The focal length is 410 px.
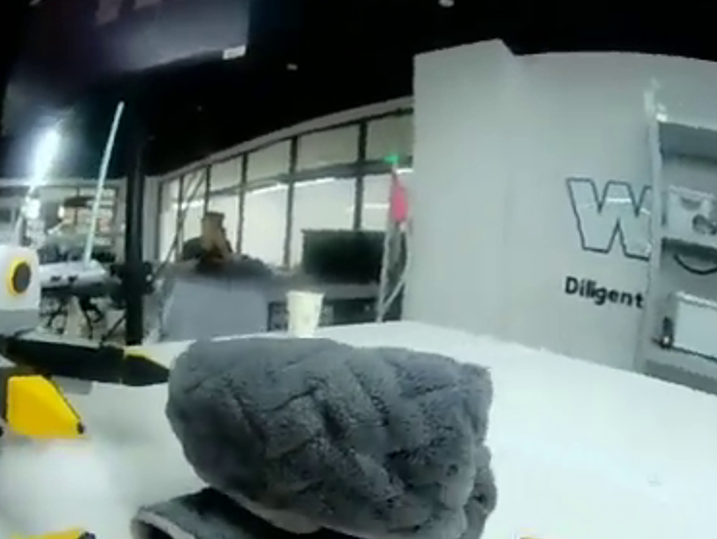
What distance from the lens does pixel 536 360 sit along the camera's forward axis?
76.9cm

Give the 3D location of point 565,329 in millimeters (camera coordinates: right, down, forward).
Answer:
(1322, 310, 2350)

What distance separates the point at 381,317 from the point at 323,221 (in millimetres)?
1790

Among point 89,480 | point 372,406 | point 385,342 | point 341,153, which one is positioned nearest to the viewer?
point 372,406

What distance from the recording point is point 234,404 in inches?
5.98

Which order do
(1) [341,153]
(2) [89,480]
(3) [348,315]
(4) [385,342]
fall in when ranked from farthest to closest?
(1) [341,153] > (3) [348,315] > (4) [385,342] > (2) [89,480]

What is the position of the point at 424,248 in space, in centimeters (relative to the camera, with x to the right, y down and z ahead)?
(45.7, -15.6, 283.4)

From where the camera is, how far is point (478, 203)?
8.749ft

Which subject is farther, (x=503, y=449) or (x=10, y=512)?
(x=503, y=449)

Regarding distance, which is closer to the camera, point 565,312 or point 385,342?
point 385,342

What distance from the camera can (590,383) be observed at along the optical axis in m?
0.619

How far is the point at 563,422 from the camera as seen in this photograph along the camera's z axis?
1.385ft

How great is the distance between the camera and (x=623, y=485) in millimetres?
269

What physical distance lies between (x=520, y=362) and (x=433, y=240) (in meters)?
2.109

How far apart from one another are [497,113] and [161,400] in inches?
110.50

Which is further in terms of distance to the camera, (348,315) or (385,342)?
(348,315)

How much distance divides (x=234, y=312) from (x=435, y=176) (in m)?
1.637

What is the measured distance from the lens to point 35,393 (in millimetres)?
141

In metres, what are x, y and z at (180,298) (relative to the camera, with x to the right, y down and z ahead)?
(-1.174, 0.166, 2.539)

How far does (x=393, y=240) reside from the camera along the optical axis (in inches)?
110.23

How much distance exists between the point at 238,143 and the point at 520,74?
3621mm

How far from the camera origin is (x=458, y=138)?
272.8cm

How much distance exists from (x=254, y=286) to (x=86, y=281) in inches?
74.12
